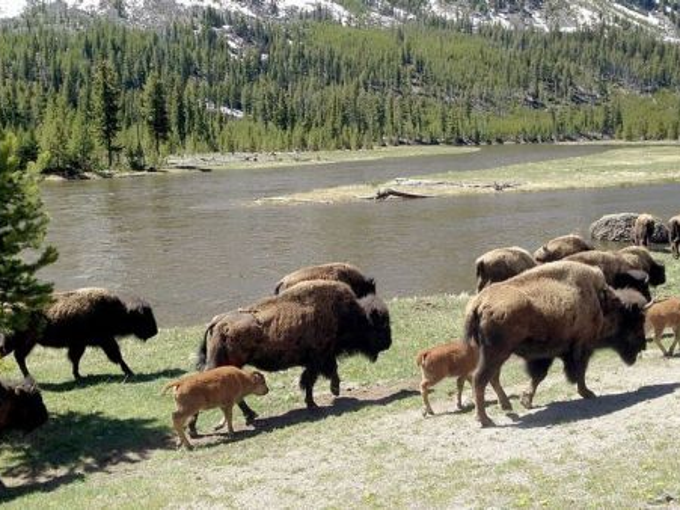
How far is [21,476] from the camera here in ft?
45.8

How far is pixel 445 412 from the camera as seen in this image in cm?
1423

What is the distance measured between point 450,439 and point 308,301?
5.34 m

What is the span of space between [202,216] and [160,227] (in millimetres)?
5393

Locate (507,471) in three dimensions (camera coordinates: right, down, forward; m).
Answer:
(2.14, 2.77, 10.07)

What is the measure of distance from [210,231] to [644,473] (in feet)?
148

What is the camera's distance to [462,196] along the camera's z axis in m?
69.8

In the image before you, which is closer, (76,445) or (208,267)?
(76,445)

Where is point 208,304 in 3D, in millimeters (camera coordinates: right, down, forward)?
(-5356, 2001, 32214)

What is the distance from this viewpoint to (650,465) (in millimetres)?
9396

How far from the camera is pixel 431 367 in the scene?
14266 mm

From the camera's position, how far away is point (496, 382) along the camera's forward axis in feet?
43.4

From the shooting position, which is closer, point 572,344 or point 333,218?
point 572,344

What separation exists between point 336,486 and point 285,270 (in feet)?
91.6

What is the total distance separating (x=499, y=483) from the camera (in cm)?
964

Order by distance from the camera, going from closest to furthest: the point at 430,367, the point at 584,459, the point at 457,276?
1. the point at 584,459
2. the point at 430,367
3. the point at 457,276

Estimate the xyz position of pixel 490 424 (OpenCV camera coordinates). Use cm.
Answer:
(241, 271, 1257)

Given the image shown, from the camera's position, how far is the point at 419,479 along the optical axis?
10323 millimetres

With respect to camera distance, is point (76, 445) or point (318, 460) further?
point (76, 445)

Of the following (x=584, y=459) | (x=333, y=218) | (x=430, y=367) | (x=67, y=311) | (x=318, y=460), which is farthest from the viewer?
(x=333, y=218)

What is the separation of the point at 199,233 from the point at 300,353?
122 feet

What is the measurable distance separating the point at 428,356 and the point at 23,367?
1057cm

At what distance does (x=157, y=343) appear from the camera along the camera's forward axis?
23824 millimetres
